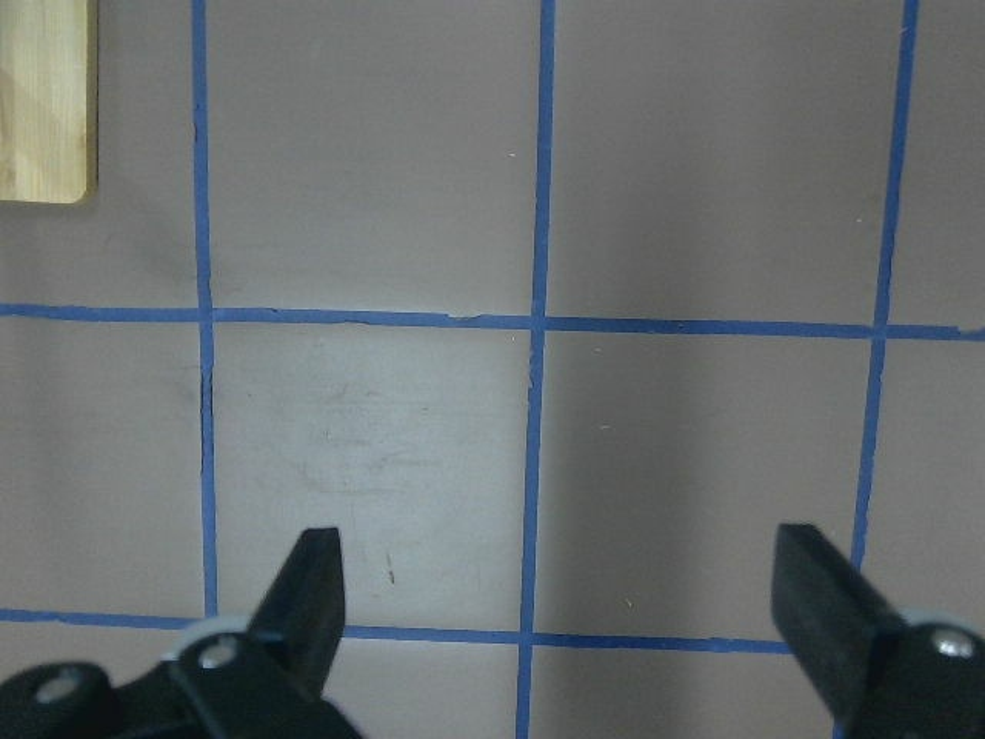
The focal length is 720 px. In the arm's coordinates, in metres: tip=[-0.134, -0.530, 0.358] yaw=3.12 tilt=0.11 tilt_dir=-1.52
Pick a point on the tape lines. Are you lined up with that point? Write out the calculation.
Tape lines: at (537, 324)
Where the gripper would land: (537, 370)
Gap right in the picture ≈ 0.001 m
Gap up in the picture ≈ 0.034 m
Picture right, in the arm's axes = (cos(yaw), sin(yaw)) = (cos(3.12), sin(3.12)) = (-1.000, 0.022)
Picture up, in the arm's axes = (-sin(yaw), cos(yaw)) = (-0.022, -1.000)
Move = gap right * picture right + gap up * picture up = 0.001 * (-1.000, 0.022) + 0.034 * (-0.022, -1.000) = (-0.002, -0.034) m
Target = tip + move = (-0.134, -0.530) + (-0.002, -0.034) = (-0.136, -0.564) m
Length of the move = sqrt((-0.002)^2 + (-0.034)^2) = 0.034 m
Lined up (within 0.02 m)? 0.034 >= 0.02, so no
